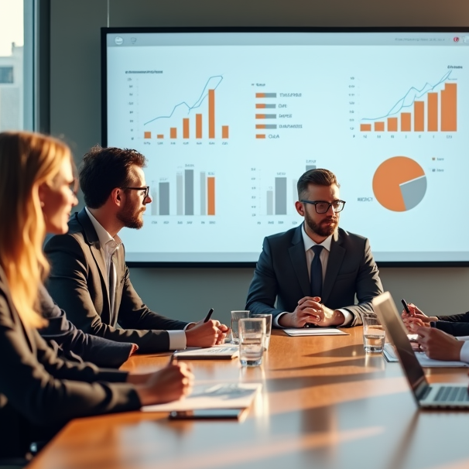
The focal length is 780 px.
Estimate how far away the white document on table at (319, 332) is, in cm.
332.5
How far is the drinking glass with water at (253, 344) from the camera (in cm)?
243.9
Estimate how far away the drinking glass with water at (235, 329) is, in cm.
277.7
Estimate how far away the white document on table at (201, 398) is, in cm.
189.4
